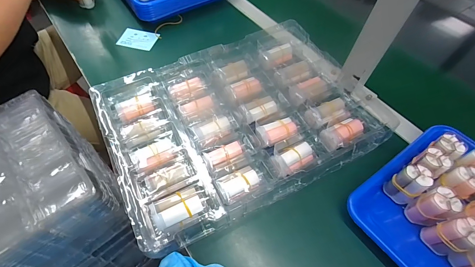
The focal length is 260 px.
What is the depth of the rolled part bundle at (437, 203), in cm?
34.5
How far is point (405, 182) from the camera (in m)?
0.347
